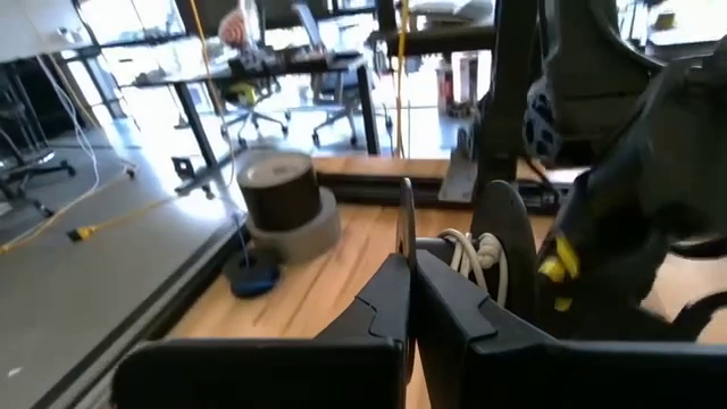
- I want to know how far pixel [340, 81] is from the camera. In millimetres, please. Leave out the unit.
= 2746
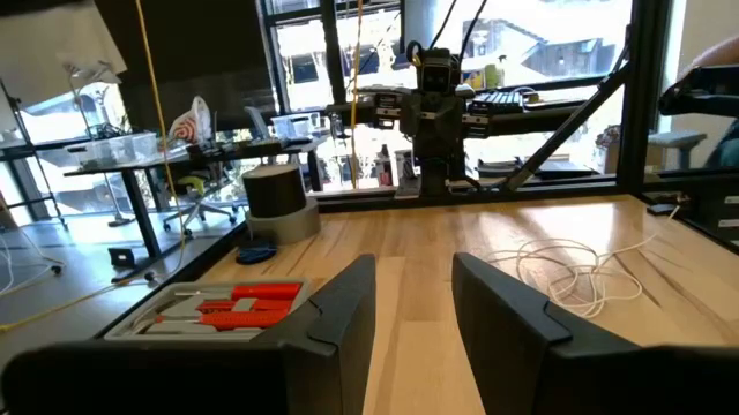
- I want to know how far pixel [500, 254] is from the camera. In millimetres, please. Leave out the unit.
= 536
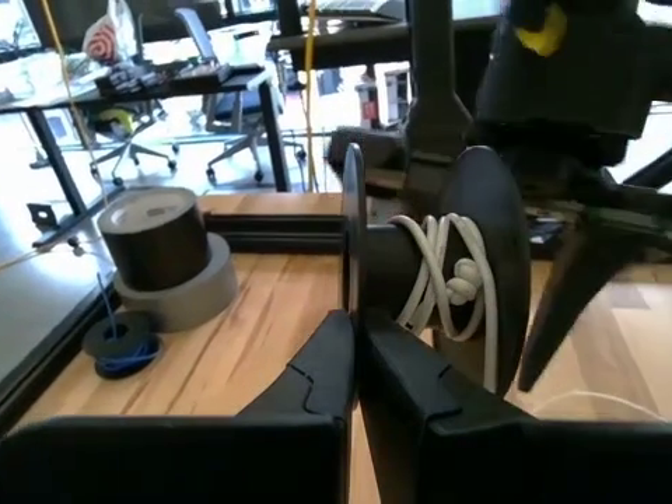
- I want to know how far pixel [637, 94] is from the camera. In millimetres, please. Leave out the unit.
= 181
